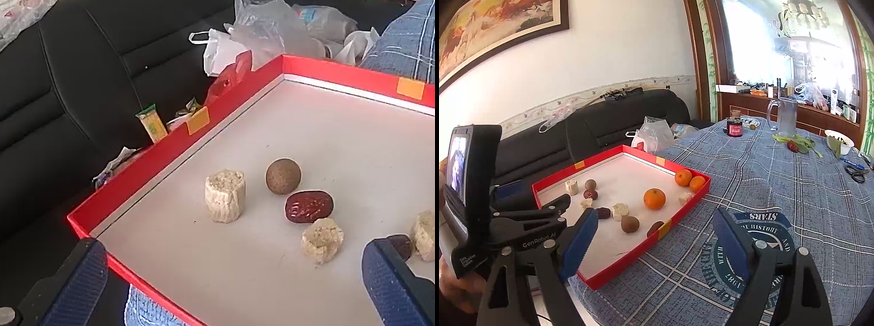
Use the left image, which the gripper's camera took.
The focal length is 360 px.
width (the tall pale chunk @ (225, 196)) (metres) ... 0.024
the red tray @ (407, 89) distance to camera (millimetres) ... 293
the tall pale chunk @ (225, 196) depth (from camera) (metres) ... 0.202
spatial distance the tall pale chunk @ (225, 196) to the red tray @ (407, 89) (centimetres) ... 20.1
